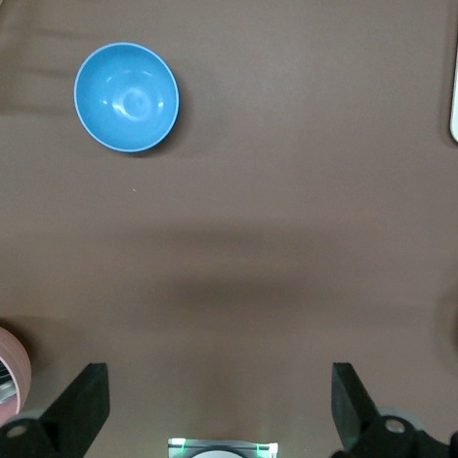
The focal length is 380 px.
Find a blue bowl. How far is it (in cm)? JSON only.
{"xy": [126, 87], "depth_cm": 52.2}
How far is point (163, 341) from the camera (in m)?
0.62
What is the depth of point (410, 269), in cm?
59.5
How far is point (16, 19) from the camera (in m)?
0.51
